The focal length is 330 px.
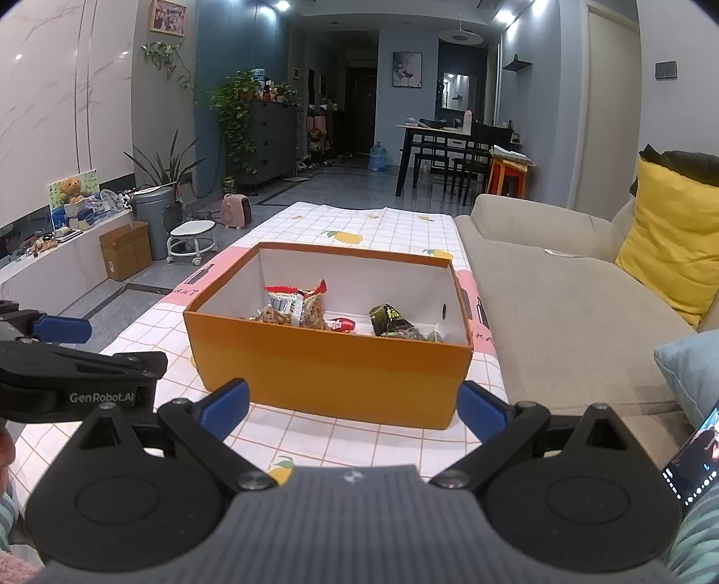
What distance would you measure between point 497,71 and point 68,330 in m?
4.850

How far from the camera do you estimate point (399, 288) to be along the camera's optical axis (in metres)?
0.491

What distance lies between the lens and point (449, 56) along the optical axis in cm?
388.3

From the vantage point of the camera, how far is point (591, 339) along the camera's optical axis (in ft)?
1.595

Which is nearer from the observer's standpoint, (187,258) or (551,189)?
(187,258)

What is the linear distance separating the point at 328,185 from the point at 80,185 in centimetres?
265.8

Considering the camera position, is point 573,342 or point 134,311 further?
point 134,311

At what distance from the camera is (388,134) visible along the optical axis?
454.1cm

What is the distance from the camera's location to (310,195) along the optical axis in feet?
10.183

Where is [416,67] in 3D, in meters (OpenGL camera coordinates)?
(0.906, 3.437, -3.956)

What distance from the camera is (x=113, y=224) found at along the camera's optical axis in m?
1.447

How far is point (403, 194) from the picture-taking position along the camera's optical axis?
335.7 cm

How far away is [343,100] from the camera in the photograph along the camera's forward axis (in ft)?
16.954

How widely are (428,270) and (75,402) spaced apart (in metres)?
0.441

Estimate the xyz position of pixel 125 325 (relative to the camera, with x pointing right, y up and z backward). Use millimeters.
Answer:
(-919, -85, -1129)

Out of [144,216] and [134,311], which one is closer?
[134,311]

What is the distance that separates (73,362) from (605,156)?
2.921 meters

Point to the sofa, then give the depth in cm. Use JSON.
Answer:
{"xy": [562, 315], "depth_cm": 55.6}
